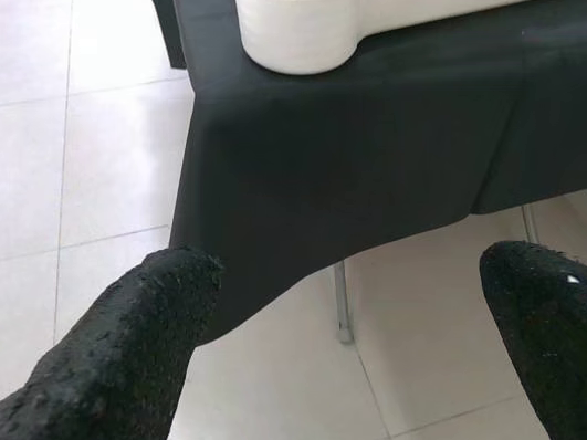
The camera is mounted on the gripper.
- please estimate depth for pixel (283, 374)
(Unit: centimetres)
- About 81 cm
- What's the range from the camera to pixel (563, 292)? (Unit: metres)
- About 0.07 m
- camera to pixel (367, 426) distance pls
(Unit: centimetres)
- About 77 cm
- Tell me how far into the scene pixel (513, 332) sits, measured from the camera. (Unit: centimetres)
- About 8 cm
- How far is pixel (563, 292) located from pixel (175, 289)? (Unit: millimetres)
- About 67 mm
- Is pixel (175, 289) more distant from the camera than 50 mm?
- Yes
